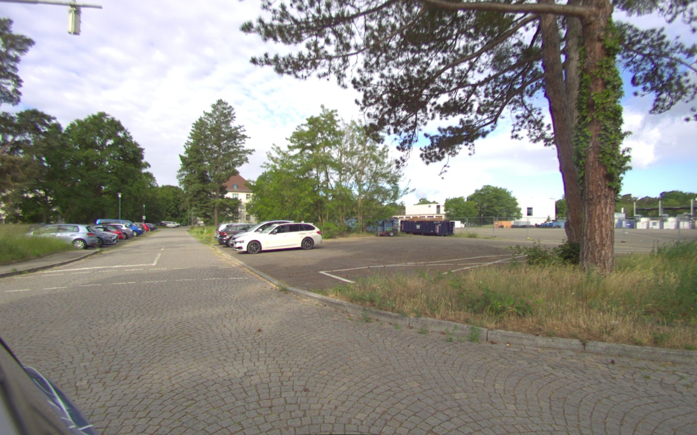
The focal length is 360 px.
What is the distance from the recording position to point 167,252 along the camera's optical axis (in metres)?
21.0

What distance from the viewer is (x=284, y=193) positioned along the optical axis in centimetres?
2670

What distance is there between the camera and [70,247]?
64.6ft

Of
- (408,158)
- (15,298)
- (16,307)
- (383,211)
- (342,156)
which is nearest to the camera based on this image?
(16,307)

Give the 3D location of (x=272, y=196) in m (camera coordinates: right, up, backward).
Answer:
(-5.68, 1.56, -29.08)

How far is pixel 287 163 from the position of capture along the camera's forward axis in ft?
97.8

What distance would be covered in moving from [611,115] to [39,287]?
14.2 m

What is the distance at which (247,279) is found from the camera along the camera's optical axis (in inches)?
431

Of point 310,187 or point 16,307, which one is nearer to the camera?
point 16,307

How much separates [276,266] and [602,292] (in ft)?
33.7

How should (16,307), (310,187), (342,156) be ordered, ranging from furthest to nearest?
(342,156) → (310,187) → (16,307)

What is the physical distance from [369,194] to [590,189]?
22.5 m

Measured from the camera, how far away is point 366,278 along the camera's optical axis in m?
9.83

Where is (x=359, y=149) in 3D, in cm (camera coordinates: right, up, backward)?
(128, 519, -2872)

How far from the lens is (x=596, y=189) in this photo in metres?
8.09

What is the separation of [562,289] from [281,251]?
13.4 meters

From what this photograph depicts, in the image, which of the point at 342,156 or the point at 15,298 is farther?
the point at 342,156

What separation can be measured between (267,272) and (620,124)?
33.8 feet

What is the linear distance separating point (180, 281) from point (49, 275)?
5481 mm

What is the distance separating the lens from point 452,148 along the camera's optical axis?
13.2 meters

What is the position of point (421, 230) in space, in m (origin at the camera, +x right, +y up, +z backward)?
(8.49, -1.49, -39.33)

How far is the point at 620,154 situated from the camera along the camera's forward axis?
784cm

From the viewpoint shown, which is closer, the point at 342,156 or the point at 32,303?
the point at 32,303
